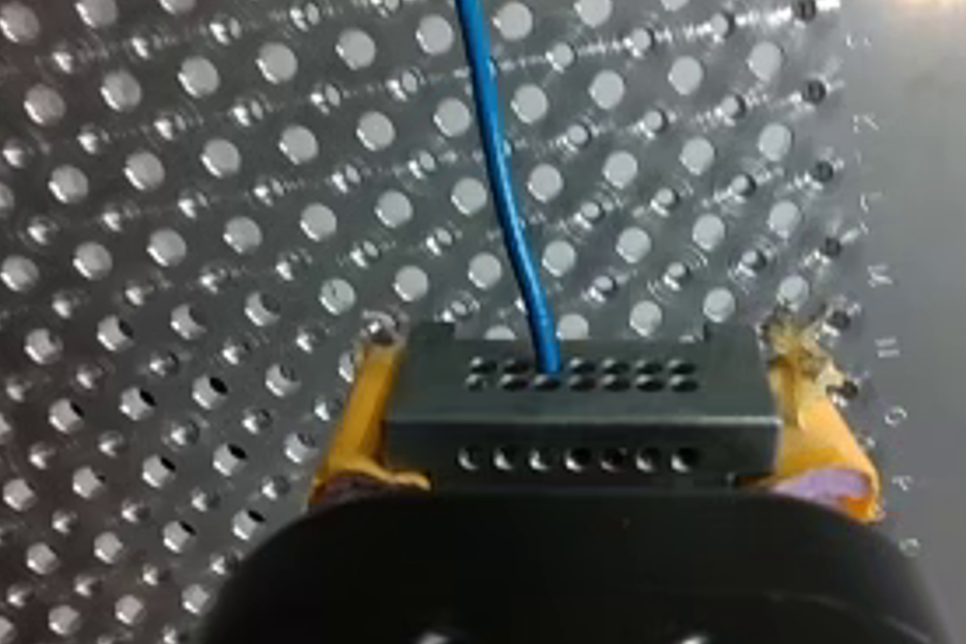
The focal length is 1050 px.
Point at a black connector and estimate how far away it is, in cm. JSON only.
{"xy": [575, 435], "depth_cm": 10.9}
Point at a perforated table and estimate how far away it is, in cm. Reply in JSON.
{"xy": [103, 152], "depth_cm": 27.4}
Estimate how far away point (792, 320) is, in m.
0.31
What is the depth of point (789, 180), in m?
0.30
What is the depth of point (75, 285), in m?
0.28
